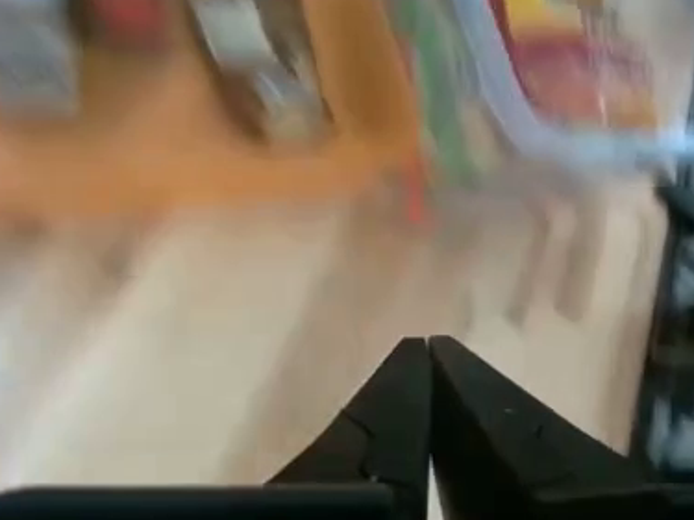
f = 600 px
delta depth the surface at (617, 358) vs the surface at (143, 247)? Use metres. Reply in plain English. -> Just about 0.091 metres.
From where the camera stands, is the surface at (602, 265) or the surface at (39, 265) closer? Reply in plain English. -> The nearer one is the surface at (39, 265).
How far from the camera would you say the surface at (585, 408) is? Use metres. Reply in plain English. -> Roughly 0.388 metres.
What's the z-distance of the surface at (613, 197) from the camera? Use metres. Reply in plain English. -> I'd say 0.468 metres.
